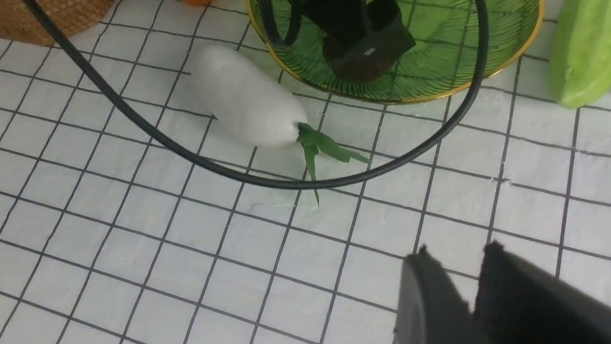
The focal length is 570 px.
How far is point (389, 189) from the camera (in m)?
0.450
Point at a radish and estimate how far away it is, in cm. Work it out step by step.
Position in the image: (256, 108)
Endpoints: (251, 143), (291, 92)
Size in pixels = √((291 − 251)² + (143 − 92)²) = 65 px
Real size ≈ 5.1 cm
Depth = focal length × real size ÷ size in pixels = 570 × 5.1 ÷ 65 = 44.7 cm
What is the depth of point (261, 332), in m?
0.418
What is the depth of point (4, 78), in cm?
57.5
